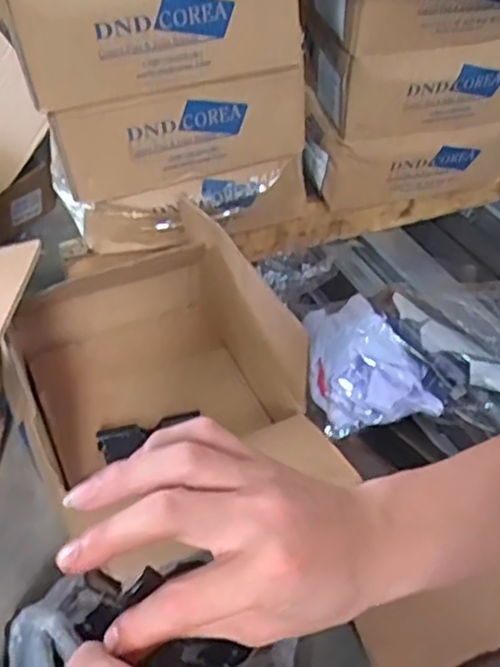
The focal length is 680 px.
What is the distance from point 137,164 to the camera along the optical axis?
823 mm

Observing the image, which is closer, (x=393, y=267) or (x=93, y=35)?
(x=93, y=35)

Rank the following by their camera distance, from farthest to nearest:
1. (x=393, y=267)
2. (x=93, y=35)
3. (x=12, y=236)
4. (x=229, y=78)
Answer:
1. (x=12, y=236)
2. (x=393, y=267)
3. (x=229, y=78)
4. (x=93, y=35)

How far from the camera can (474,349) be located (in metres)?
0.885

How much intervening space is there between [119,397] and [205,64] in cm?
44.7

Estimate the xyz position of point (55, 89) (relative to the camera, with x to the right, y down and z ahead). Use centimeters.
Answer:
(-21.0, -26.3, 72.7)

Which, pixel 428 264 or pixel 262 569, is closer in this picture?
pixel 262 569

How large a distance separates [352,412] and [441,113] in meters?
0.436

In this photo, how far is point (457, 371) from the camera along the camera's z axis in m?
0.859

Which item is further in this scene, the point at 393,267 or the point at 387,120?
the point at 393,267

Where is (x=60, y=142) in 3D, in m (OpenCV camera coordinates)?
(-0.220, -0.222, 0.786)

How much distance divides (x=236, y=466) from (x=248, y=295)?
49.5 centimetres

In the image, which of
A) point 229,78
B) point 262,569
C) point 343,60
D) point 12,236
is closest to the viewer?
point 262,569

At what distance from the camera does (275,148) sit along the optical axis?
0.883 meters

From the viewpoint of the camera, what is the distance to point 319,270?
96.2cm

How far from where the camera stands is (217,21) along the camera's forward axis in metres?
0.710

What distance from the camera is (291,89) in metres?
0.810

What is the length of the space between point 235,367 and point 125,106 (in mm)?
393

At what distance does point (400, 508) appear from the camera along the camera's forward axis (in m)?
0.358

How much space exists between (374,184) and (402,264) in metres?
0.140

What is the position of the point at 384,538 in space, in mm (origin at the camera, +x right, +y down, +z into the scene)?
(66, 100, 341)

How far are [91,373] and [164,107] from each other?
1.221 feet

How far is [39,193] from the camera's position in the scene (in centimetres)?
119.3
